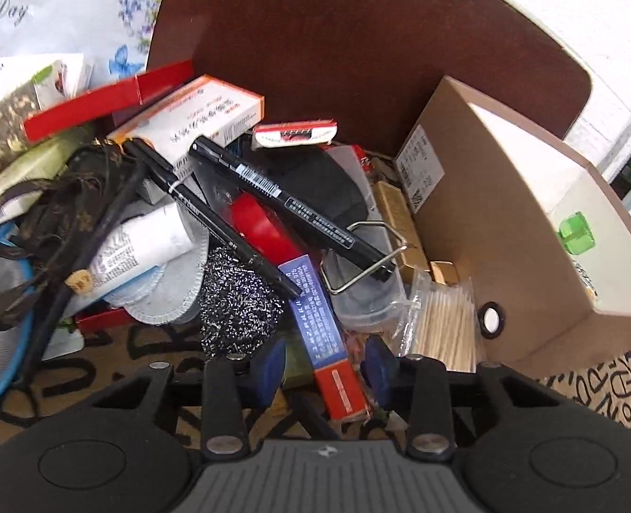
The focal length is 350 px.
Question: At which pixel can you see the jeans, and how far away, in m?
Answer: The camera can't see the jeans from here.

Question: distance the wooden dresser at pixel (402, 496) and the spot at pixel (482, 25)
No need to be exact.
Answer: The camera can't see the wooden dresser from here.

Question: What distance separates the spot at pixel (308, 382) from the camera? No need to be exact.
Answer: ~0.20 m

